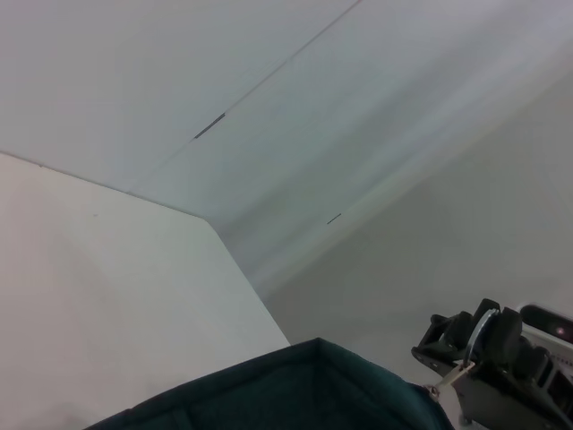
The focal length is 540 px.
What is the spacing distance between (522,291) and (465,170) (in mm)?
358

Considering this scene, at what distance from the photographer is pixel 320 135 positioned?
79.6 cm

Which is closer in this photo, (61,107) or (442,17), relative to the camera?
(61,107)

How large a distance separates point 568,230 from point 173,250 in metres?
1.202

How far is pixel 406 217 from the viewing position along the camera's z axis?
1547 millimetres

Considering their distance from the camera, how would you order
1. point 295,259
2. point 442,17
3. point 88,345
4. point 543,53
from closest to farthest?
point 88,345
point 442,17
point 543,53
point 295,259

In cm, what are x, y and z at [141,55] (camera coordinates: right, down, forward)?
(-11.1, -12.8, 43.7)

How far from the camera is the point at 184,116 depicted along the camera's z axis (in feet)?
1.794

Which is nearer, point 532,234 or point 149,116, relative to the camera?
point 149,116

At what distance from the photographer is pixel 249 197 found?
0.845 metres

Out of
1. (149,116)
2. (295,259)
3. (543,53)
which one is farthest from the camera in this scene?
(295,259)

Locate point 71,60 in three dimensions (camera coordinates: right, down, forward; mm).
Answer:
(-152, -114, 401)

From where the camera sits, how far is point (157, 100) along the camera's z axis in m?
0.499

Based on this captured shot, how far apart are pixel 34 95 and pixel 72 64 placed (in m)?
0.037

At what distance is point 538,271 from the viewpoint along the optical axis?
4.801 feet

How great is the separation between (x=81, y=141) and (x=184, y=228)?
25.2 centimetres

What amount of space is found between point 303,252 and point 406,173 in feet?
1.056

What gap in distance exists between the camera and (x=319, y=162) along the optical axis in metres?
0.891

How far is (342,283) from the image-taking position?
156.7 centimetres

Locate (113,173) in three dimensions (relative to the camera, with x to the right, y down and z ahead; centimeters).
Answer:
(-17.2, -4.5, 56.3)

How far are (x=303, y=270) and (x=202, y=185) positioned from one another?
0.915 meters

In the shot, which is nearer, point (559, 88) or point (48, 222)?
point (48, 222)

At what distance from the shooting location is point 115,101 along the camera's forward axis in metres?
0.467
